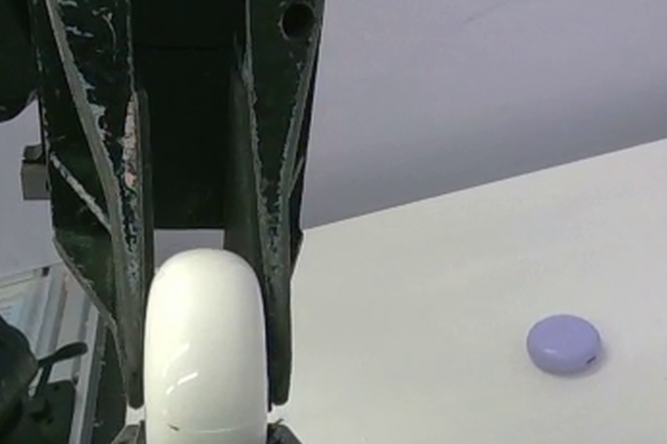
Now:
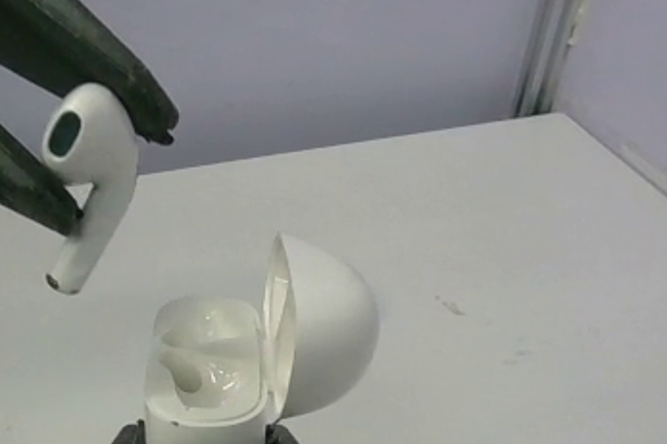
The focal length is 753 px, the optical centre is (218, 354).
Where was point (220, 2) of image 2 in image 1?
[420, 37]
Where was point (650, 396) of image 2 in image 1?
out of view
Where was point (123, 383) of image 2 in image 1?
[328, 434]
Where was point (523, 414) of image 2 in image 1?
out of view
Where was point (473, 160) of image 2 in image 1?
out of view
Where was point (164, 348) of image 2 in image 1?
moved
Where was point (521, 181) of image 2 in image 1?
out of view
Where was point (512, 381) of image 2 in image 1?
out of view
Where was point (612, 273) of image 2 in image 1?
out of view
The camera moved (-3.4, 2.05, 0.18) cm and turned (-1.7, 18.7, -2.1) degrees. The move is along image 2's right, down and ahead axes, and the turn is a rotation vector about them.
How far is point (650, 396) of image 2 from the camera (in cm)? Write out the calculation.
In image 1: out of view, so can't triangulate
Depth ≈ 52.8 cm
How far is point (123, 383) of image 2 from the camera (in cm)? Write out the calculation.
In image 1: (328, 434)
Lens distortion: small
Corrected for the turn = (328, 434) rotated by (1.7, -18.7, 2.1) degrees = (77, 411)
Shift in x = 77 − 123 = -46 px
Pixels from centre = 77 − 218 = -141 px
Depth = (focal length × move right − pixels from centre × move ahead) / shift = (753 × (-3.4) − (-141) × 0.18) / (-46) = (-2560.2 − (-25.38)) / (-46) = -2534.82 / (-46) = 55.1 cm
